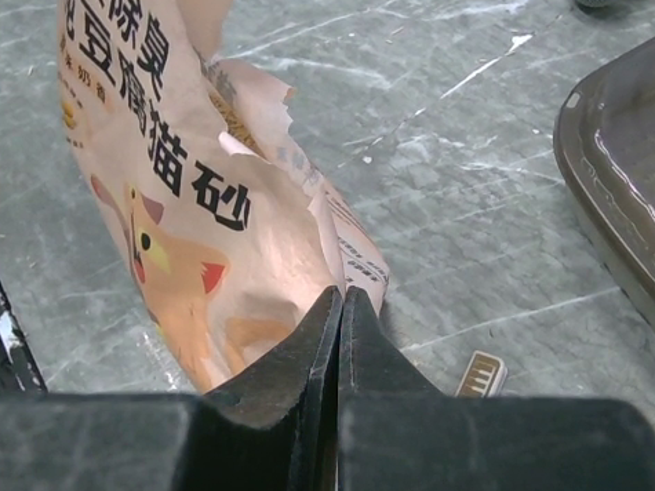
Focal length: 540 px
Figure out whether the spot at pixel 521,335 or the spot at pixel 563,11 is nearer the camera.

The spot at pixel 521,335

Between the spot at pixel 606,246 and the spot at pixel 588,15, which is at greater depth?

The spot at pixel 588,15

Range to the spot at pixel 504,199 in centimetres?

35.5 centimeters

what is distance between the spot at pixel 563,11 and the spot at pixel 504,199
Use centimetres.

18.8 centimeters

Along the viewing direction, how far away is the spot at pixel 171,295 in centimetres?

24.1 centimeters

